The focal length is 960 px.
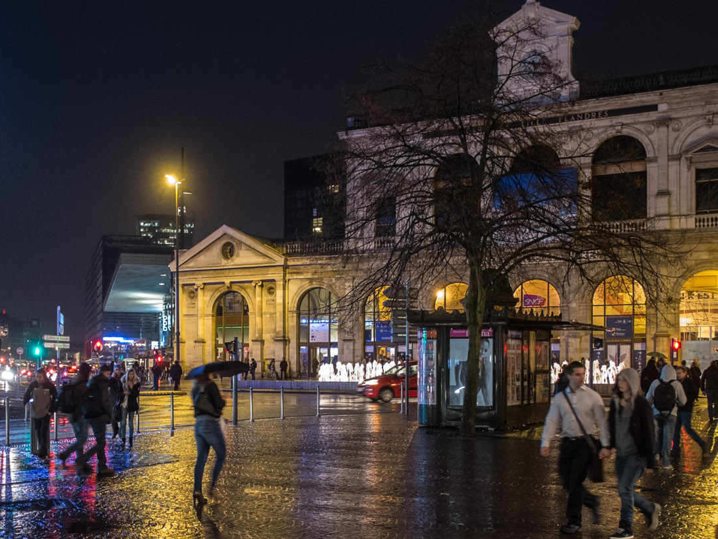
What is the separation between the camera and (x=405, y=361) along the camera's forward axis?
28428 mm

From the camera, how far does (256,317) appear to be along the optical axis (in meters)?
64.5

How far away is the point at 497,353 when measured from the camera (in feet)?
70.9

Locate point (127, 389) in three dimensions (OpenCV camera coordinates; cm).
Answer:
(-490, 254, 1999)

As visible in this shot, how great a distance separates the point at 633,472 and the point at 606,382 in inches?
1555

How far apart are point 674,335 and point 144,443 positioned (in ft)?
124

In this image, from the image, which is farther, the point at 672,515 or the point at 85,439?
the point at 85,439

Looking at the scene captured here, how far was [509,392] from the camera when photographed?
22.0 metres

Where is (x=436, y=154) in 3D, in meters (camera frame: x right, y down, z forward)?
(1.65, -2.45, 20.49)

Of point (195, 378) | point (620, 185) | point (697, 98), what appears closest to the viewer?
point (195, 378)

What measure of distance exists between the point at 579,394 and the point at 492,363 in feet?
38.6

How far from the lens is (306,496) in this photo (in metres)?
12.1

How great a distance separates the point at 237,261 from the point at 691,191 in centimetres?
2918

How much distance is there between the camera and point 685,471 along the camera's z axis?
15.2 metres

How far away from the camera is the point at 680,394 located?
15389 mm

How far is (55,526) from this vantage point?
1008 cm

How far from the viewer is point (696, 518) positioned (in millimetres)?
10914

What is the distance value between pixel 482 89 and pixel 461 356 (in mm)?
6059

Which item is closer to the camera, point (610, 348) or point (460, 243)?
point (460, 243)

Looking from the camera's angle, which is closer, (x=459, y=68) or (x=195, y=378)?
(x=195, y=378)

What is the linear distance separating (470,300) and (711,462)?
20.0ft

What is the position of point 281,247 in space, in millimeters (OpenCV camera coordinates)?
(-5336, -1503, 65737)

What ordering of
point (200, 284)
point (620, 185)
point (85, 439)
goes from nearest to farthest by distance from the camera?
1. point (85, 439)
2. point (620, 185)
3. point (200, 284)
